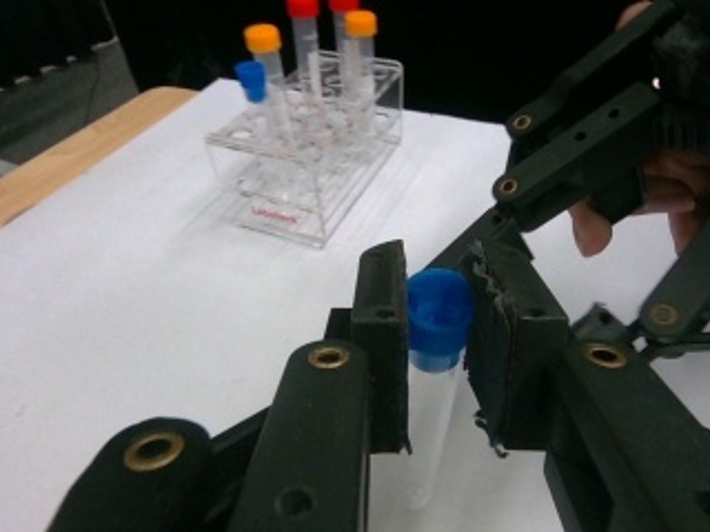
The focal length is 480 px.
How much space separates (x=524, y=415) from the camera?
0.074m

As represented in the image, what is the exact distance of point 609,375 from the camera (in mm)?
62

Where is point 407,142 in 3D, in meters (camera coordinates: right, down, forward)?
(0.048, -0.113, 0.439)

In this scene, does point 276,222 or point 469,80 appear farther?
point 469,80

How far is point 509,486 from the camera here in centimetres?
21.8

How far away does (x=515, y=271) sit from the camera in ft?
0.280

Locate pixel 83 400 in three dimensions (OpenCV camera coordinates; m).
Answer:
(-0.146, 0.072, 0.270)

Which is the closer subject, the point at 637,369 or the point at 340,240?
the point at 637,369

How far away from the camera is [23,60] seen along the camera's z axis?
201.0 cm

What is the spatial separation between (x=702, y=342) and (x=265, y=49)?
302mm

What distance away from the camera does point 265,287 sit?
321mm

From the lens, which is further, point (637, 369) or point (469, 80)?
point (469, 80)

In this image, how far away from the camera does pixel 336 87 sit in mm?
385

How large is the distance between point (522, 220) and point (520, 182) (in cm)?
1.3

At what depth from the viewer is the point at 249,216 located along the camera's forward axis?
0.375m

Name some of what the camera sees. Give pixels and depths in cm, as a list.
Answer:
- blue cap [438, 318]: 8.7 cm

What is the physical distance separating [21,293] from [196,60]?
1.264 m

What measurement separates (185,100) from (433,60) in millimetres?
460
